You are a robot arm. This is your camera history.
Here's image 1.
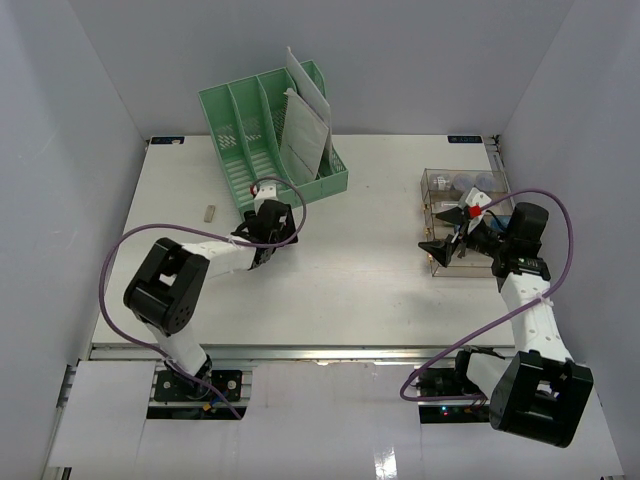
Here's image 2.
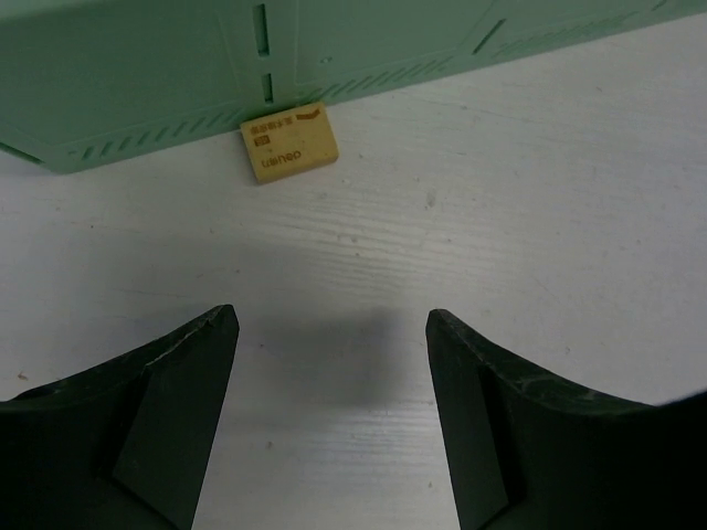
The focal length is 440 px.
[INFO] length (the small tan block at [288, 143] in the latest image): 3.3 cm
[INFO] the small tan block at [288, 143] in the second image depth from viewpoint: 16.0 cm
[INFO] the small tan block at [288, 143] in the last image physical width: 2.3 cm
